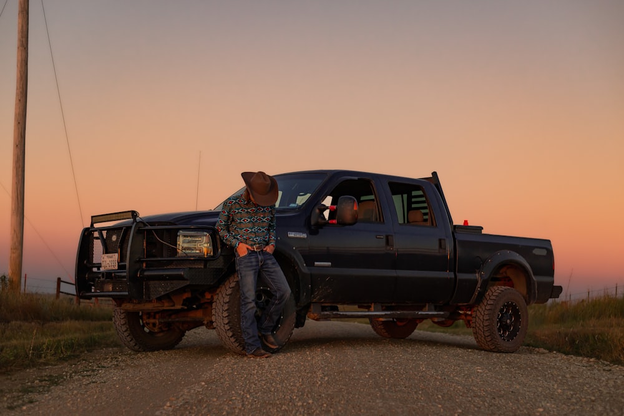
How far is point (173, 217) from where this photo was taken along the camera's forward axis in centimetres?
758

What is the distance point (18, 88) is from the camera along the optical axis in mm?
16422

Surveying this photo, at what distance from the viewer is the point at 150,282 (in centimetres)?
734

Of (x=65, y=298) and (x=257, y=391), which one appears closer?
(x=257, y=391)

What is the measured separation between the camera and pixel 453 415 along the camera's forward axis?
5102 mm

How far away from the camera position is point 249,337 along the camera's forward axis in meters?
7.30

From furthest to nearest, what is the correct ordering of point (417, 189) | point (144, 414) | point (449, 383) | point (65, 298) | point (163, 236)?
point (65, 298) → point (417, 189) → point (163, 236) → point (449, 383) → point (144, 414)

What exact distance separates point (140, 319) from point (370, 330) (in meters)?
5.64

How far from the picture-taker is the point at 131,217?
24.5 feet

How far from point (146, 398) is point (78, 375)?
5.98 ft

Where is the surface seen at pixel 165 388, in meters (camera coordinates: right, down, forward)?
(-1.29, 1.58, 6.14)

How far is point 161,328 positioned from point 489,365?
13.2 ft

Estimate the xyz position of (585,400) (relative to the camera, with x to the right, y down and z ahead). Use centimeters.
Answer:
(238, 168, 610)

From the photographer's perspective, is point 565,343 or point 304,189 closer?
point 304,189

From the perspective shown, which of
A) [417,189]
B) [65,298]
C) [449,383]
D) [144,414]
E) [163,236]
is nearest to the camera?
[144,414]

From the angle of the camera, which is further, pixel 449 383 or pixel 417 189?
pixel 417 189

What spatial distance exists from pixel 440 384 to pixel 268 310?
215 centimetres

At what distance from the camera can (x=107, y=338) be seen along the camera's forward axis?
10.5 metres

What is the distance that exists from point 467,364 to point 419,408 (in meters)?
2.61

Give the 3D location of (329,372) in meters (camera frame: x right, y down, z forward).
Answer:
(0.16, 1.52, 6.49)

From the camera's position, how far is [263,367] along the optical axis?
263 inches

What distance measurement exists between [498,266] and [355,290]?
2528mm

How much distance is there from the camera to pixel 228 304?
24.0 ft
